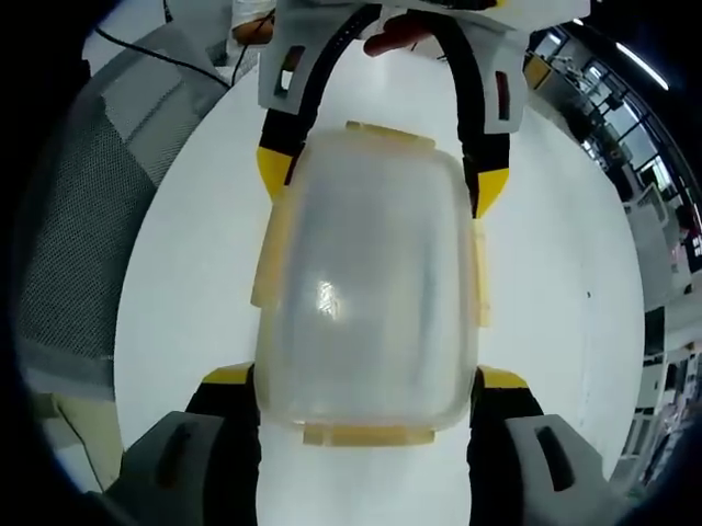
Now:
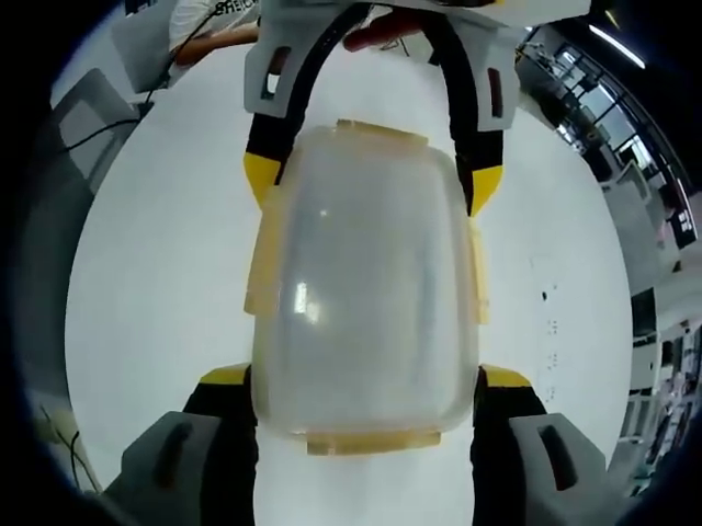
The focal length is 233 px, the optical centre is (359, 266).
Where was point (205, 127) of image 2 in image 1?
[331, 110]
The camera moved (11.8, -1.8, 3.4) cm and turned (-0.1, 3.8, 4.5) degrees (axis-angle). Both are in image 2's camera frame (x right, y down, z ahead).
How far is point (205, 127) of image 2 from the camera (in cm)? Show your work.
Match in image 1: (331, 110)
Lens distortion: too large to triangulate
Depth ≈ 19.4 cm
